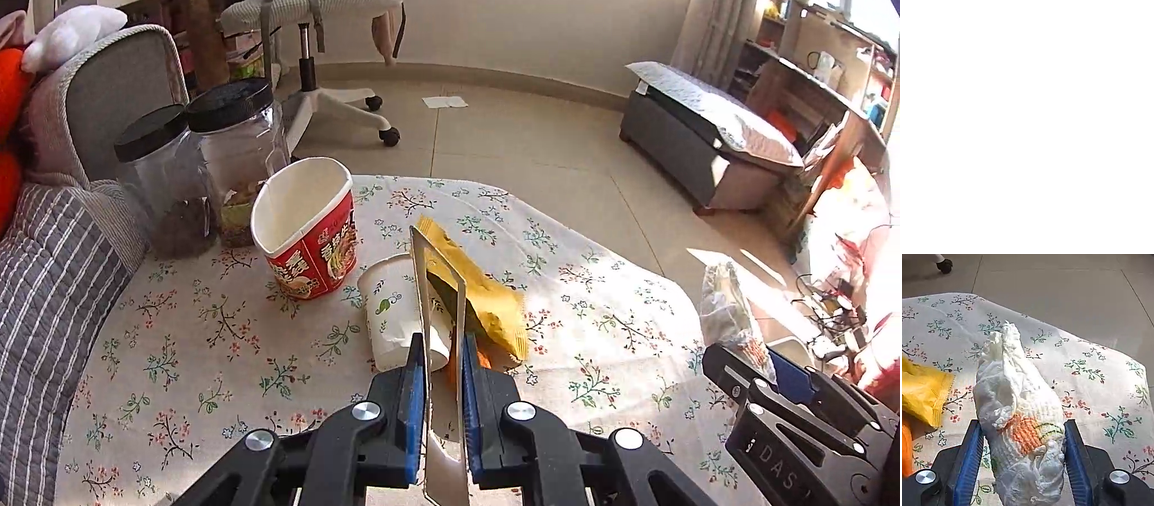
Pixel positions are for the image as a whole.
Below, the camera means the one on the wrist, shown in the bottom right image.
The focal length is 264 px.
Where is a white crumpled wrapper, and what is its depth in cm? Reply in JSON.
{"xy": [1020, 426], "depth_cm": 10.3}
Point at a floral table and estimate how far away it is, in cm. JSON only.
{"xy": [1110, 383], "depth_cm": 28.1}
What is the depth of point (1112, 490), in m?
0.07
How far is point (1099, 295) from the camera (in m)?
0.85
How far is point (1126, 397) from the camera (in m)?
0.26
